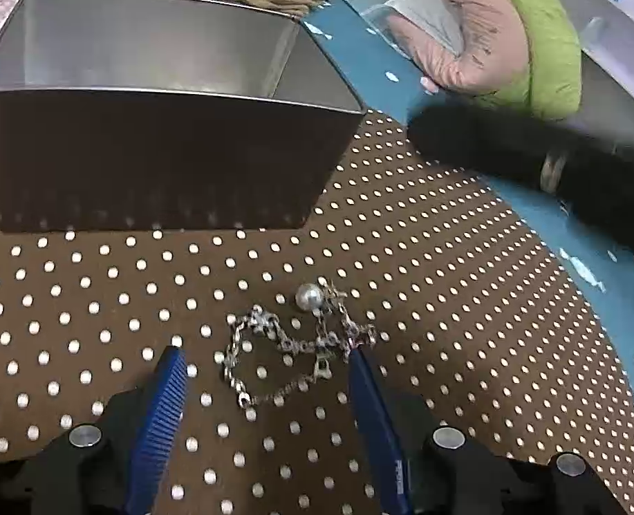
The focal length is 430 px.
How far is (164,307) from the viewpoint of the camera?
0.151m

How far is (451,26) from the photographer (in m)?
1.226

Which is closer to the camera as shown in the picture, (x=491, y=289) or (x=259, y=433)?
(x=259, y=433)

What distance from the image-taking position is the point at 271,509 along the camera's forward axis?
0.122 meters

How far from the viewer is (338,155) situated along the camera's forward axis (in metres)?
0.173

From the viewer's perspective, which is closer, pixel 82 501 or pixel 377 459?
pixel 82 501

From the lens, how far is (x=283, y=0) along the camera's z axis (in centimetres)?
112.2

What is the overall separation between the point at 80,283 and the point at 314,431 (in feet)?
0.335

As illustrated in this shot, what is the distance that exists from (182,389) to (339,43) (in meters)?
1.253

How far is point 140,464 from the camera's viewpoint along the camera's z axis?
0.070 metres

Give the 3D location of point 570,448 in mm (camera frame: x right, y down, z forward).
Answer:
(142, 104, 187)

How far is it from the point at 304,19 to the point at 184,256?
125.2cm

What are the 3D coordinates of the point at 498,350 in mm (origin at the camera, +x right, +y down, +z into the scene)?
(98, 49, 210)

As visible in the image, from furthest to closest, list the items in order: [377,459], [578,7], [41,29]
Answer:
[578,7] → [41,29] → [377,459]

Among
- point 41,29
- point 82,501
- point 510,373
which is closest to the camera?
point 82,501

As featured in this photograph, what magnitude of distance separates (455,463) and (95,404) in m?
0.109

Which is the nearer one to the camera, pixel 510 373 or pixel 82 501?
pixel 82 501

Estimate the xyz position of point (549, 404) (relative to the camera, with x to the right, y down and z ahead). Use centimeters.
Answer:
(13.0, 8.1, 20.2)

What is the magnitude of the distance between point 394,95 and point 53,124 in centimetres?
106.5

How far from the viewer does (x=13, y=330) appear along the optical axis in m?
0.119

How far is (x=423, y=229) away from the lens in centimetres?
24.5

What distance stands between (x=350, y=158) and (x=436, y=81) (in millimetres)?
1170

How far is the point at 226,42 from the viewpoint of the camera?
0.202m
